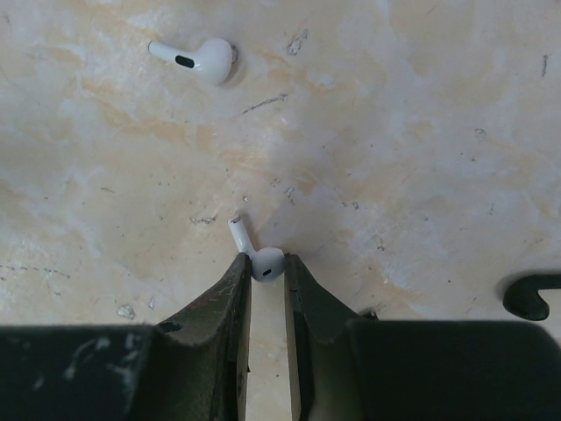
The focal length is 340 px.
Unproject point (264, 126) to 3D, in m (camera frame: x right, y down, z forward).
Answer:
(-0.007, -0.035, 0.139)

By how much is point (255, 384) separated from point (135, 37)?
16.8 cm

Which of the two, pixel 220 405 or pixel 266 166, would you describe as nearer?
pixel 220 405

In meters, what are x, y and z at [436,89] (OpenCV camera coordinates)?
(0.060, -0.047, 0.130)

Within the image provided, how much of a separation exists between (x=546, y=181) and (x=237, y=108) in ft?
0.41

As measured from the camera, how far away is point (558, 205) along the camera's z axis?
137 mm

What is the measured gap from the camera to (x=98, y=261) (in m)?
0.16

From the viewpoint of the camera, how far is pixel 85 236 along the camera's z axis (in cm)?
16.0

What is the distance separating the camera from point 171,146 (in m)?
0.14

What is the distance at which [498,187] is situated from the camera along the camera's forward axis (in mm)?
137

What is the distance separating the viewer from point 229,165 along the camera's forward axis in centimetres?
14.5

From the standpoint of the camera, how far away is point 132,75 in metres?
0.14

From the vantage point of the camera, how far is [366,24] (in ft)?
0.41

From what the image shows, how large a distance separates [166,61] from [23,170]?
0.08 m

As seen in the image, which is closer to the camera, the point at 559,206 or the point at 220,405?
the point at 220,405

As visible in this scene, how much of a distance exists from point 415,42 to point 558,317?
0.438 ft

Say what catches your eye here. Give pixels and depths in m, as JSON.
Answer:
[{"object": "white earbud", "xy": [265, 262], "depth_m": 0.150}]
